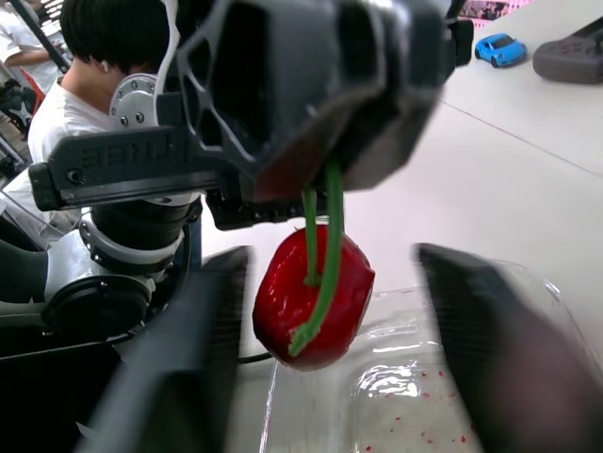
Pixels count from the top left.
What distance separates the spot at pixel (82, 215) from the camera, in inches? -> 9.5 in
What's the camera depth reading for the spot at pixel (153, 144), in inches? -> 3.9 in
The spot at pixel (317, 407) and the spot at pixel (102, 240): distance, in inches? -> 7.4 in
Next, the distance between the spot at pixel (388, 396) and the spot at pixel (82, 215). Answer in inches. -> 9.3 in
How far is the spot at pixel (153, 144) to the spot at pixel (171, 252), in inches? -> 6.8 in
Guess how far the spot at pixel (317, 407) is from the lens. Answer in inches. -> 10.6 in
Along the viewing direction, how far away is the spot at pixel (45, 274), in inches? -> 10.1 in
